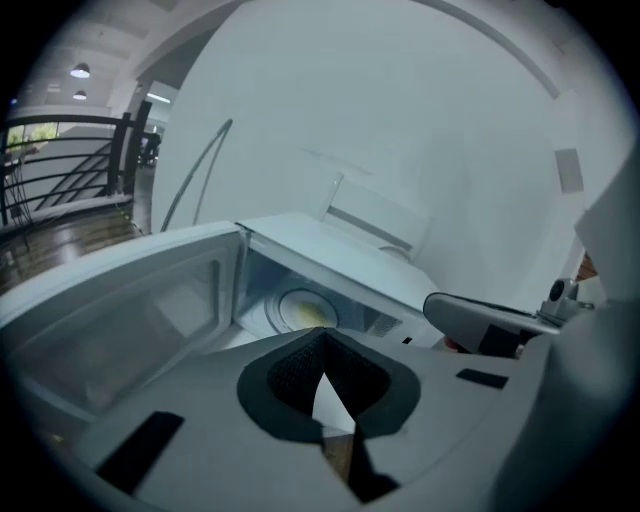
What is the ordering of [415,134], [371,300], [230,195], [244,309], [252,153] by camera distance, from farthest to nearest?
[230,195], [252,153], [415,134], [244,309], [371,300]

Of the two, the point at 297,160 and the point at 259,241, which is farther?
the point at 297,160

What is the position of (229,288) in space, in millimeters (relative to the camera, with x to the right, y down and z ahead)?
(-161, 58, 235)

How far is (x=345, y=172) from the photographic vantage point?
1.515 feet

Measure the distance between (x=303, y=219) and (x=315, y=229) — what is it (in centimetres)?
6.8

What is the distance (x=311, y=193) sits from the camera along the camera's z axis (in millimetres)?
505

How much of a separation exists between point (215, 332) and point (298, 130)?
0.65 meters

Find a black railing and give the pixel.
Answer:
[60,139]

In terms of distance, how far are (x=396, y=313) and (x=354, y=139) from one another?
520mm

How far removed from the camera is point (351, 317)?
1.312 ft

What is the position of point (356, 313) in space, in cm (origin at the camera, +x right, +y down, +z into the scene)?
(9.8, 16.7, 40.8)

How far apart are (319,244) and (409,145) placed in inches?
18.27

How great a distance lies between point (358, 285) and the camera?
19.9 centimetres

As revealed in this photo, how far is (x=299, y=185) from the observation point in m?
0.51

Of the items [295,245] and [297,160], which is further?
[297,160]

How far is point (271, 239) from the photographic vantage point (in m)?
0.21

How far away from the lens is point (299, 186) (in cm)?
50.7

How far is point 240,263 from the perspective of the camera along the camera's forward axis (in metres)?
0.23
